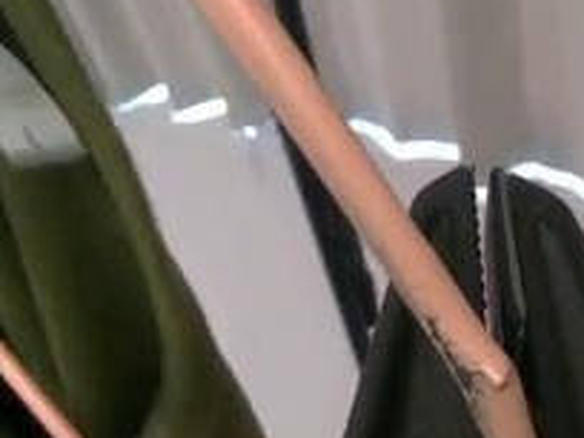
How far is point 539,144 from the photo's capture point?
1646mm

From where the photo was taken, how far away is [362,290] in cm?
89.0

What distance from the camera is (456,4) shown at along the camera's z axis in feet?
4.798

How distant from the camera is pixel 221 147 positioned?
1.967 m

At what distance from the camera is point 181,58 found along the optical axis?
197.6 centimetres

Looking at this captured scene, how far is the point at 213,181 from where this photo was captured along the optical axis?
1.902m

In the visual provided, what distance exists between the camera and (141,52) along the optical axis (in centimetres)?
205.1

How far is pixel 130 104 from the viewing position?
215.3 cm

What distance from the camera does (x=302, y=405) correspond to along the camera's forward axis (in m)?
1.479
